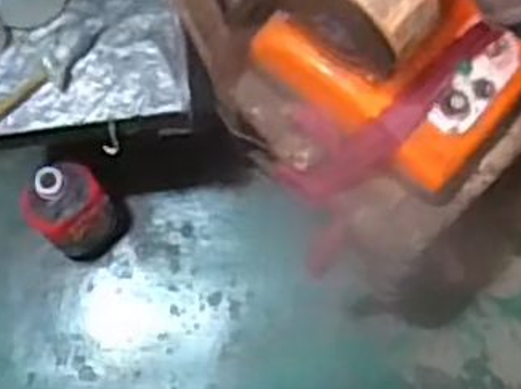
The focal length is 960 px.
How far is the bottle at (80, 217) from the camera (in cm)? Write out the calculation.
Endpoints: (35, 172), (110, 247)
True size ≈ 13.0 cm
Apparent size = √((110 − 35)² + (247 − 172)²) = 106 px
Distance from the camera = focal length × true size ÷ apparent size = 960 × 13.0 ÷ 106 = 117.7 cm
